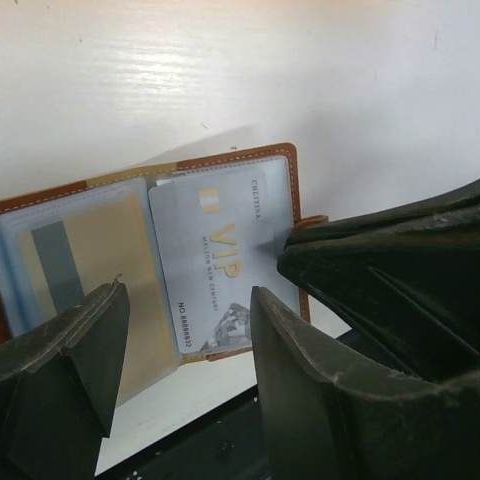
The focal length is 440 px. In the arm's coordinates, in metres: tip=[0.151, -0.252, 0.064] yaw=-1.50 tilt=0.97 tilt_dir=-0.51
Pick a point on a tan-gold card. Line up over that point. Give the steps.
Tan-gold card: at (91, 255)
Spot straight below the gripper: (121, 272)
Error right in the image ≈ -0.014 m
Error up in the image ≈ 0.009 m
Image right, in the arm's axes = (cos(yaw), sin(yaw)) = (cos(-1.50), sin(-1.50)) = (0.071, -0.997)
Image up, in the arm's axes = (-sin(yaw), cos(yaw)) = (0.997, 0.071)
Move = error right × image right + error up × image up = -0.014 × (0.071, -0.997) + 0.009 × (0.997, 0.071) = (0.008, 0.015) m
Goal = tip + move = (0.151, -0.252) + (0.008, 0.015) = (0.159, -0.237) m
Distance to move = √(0.008² + 0.015²) = 0.017 m
Lined up already (within 0.02 m)? 0.017 < 0.02, so yes
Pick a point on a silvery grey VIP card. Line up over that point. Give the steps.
Silvery grey VIP card: at (218, 250)
Spot straight below the gripper: (121, 272)
Error right in the image ≈ 0.044 m
Error up in the image ≈ 0.007 m
Image right, in the arm's axes = (cos(yaw), sin(yaw)) = (cos(-1.50), sin(-1.50)) = (0.071, -0.997)
Image up, in the arm's axes = (-sin(yaw), cos(yaw)) = (0.997, 0.071)
Move = error right × image right + error up × image up = 0.044 × (0.071, -0.997) + 0.007 × (0.997, 0.071) = (0.010, -0.043) m
Goal = tip + move = (0.151, -0.252) + (0.010, -0.043) = (0.161, -0.295) m
Distance to move = √(0.010² + (-0.043)²) = 0.044 m
Lined up already (within 0.02 m)? 0.044 ≥ 0.02, so no
